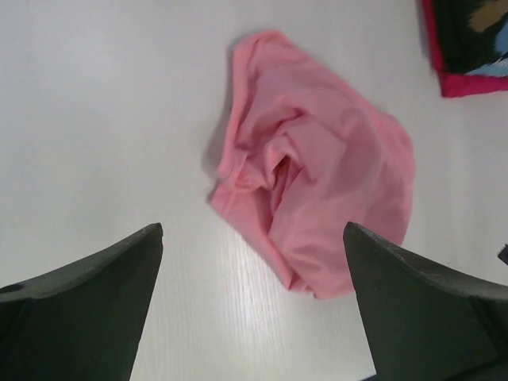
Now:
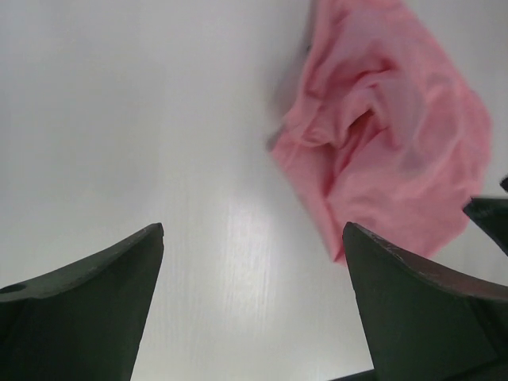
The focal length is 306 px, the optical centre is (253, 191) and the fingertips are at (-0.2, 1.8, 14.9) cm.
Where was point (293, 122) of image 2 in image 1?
[225, 174]
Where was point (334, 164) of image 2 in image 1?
[270, 204]
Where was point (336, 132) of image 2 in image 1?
[265, 176]
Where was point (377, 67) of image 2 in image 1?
[291, 115]
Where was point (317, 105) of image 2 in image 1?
[245, 155]
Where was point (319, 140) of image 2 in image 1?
[252, 186]
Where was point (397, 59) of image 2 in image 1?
[308, 106]
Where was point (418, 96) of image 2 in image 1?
[334, 133]
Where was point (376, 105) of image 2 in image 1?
[289, 150]
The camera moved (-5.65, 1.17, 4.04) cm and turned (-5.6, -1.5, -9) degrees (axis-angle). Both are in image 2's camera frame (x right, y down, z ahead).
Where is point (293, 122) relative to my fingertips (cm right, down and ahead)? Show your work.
Same point in image 1: (225, 174)
Lens distortion: small
Without the rotation = (225, 174) rotated by (5.6, 1.5, 9) degrees = (238, 140)
Shift in x = 238 - 293 = -55 px
Pixels from centre = 238 - 253 = -15 px
Depth = (focal length * move right - pixels from centre * move ahead) / shift = (306 * (-5.65) - (-15) * 4.04) / (-55) = (-1728.9 - (-60.6)) / (-55) = -1668.3 / (-55) = 30.3 cm
Right of the camera = (x - centre x) * depth / focal length = (293 - 253) * 30.3 / 306 = 4.0 cm
Down from the camera = (y - centre y) * depth / focal length = (122 - 191) * 30.3 / 306 = -6.8 cm
From the fingertips = (right, down, depth) - fingertips = (4.0, -6.8, 30.3) - (-0.2, 1.8, 14.9) = (4.2, -8.6, 15.4) cm
Is that point where the fingertips would close? no
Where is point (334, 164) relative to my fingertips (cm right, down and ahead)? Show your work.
Same point in image 1: (270, 204)
Lens distortion: small
Without the rotation = (270, 204) rotated by (5.6, 1.5, 9) degrees = (278, 177)
Shift in x = 278 - 334 = -56 px
Pixels from centre = 278 - 253 = 25 px
Depth = (focal length * move right - pixels from centre * move ahead) / shift = (306 * (-5.65) - 25 * 4.04) / (-56) = (-1728.9 - 101) / (-56) = -1829.9 / (-56) = 32.7 cm
Right of the camera = (x - centre x) * depth / focal length = (334 - 253) * 32.7 / 306 = 8.7 cm
Down from the camera = (y - centre y) * depth / focal length = (164 - 191) * 32.7 / 306 = -2.9 cm
From the fingertips = (right, down, depth) - fingertips = (8.7, -2.9, 32.7) - (-0.2, 1.8, 14.9) = (8.9, -4.7, 17.8) cm
Is that point where the fingertips would close? no
